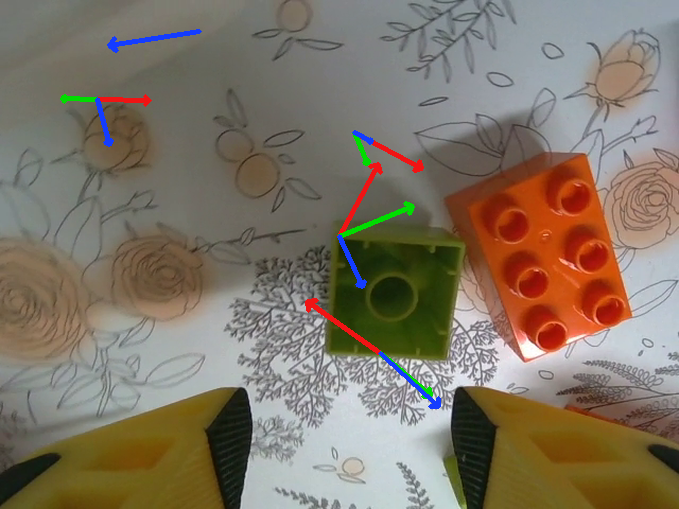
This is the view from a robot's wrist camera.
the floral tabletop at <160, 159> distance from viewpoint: 0.113 meters
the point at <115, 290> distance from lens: 0.122 meters
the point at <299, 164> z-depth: 0.115 meters
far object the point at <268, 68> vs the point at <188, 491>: the point at <268, 68>
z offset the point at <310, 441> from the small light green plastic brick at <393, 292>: 0.030 meters
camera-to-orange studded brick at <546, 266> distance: 0.106 meters
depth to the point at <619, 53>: 0.111 meters
